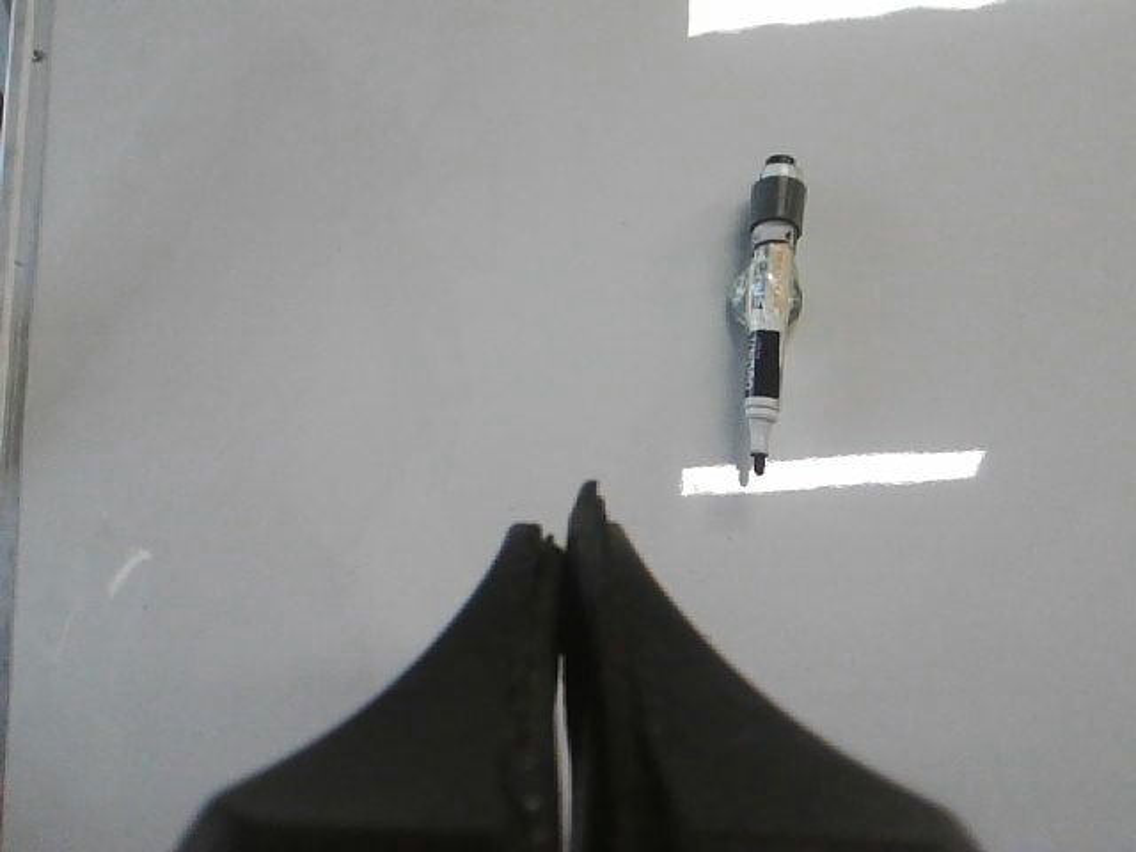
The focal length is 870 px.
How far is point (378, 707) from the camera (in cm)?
7.4
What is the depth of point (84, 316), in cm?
40.6
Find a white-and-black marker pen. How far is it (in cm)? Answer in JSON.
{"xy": [767, 291], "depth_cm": 35.4}
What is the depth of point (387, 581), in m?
0.37
